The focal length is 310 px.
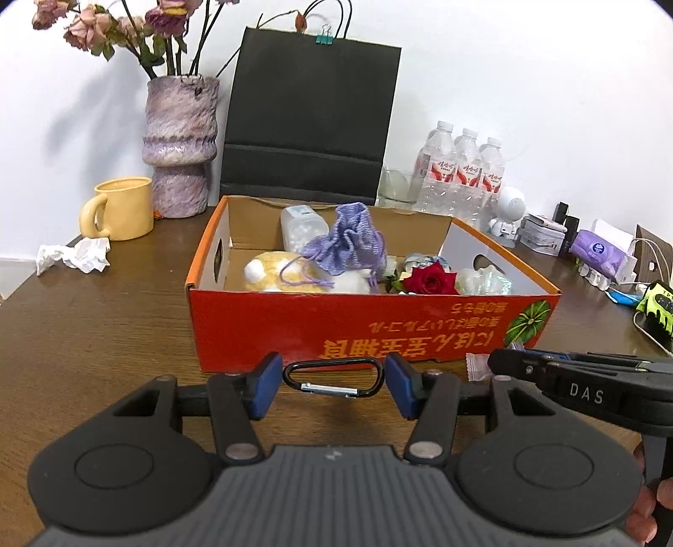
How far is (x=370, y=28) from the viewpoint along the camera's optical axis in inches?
17.72

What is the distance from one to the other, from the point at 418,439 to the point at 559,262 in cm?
77.3

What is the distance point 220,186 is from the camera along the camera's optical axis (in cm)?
45.2

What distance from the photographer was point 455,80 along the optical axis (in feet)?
1.69

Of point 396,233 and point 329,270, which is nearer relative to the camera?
point 329,270

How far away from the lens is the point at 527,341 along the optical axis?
0.895 ft

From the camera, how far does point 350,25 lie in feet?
1.46

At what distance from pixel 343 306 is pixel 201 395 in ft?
0.38

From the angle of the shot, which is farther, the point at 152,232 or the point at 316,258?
the point at 152,232

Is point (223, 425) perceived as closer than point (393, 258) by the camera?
Yes

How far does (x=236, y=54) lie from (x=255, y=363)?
0.54 metres

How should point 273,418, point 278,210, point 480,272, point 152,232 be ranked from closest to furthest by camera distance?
point 273,418 < point 480,272 < point 278,210 < point 152,232

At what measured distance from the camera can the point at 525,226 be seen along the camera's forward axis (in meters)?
0.69

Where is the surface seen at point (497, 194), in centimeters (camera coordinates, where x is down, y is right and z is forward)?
(-19.1, 35.2, 59.9)

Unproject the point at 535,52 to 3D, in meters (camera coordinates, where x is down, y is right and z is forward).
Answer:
(-0.550, 0.480, 0.479)

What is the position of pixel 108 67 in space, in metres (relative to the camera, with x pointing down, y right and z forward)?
(-0.438, -0.463, 0.397)

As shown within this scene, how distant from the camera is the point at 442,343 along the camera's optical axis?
237 mm

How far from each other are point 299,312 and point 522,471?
6.19 inches

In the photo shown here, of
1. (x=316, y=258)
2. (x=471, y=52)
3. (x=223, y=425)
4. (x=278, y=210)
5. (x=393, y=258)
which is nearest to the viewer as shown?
(x=223, y=425)

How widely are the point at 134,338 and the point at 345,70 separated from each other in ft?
1.49

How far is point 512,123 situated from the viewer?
0.57m

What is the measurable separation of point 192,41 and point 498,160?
0.66 m

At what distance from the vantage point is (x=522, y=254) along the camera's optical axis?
0.61 m
